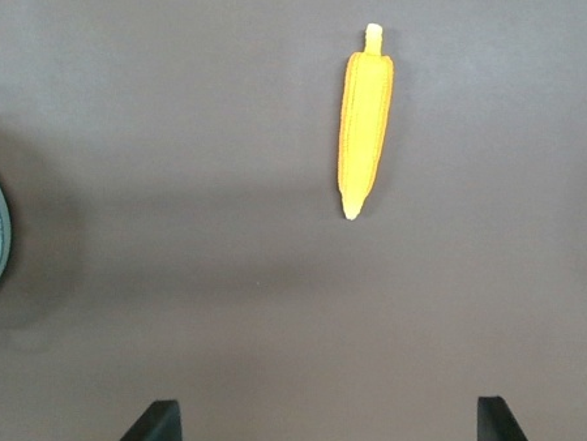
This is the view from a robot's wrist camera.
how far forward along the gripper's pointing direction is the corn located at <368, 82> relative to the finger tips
0.388 m
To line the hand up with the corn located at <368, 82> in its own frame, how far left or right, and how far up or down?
0.018 m to the right; 0.161 m up
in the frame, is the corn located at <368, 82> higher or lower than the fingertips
higher
